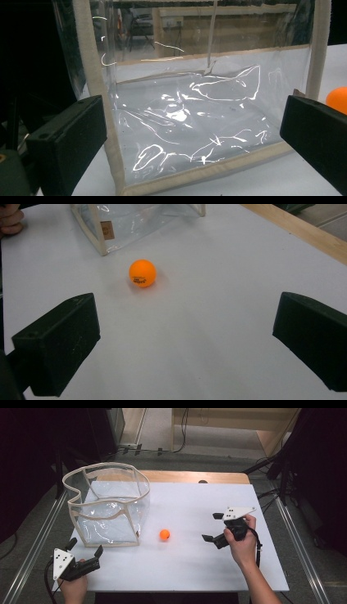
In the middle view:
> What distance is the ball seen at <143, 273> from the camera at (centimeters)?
24.8
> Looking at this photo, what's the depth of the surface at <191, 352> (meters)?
0.213
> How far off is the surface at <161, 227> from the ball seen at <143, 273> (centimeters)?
16.8
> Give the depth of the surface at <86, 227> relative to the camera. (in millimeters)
363
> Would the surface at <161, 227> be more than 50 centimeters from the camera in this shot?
No.
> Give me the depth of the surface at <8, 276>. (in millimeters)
297
